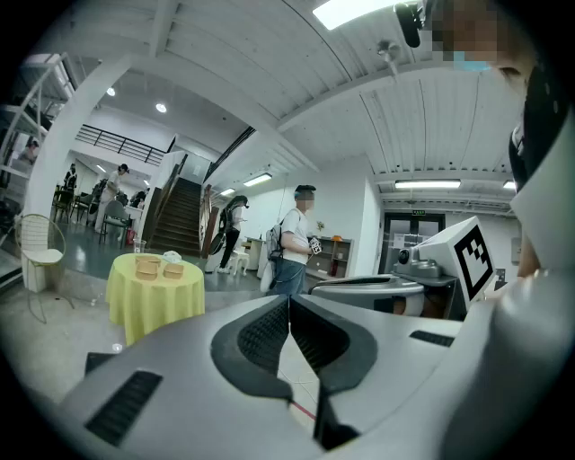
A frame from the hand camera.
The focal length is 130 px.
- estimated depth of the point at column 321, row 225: 7.8 feet.
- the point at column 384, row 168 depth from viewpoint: 7.4 feet.
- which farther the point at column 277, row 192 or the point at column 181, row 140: The point at column 181, row 140.
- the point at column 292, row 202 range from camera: 10.0 feet.
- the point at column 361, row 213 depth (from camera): 6.4 feet.
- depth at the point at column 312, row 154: 8.0 feet.
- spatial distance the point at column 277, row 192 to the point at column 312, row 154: 4.6 feet.
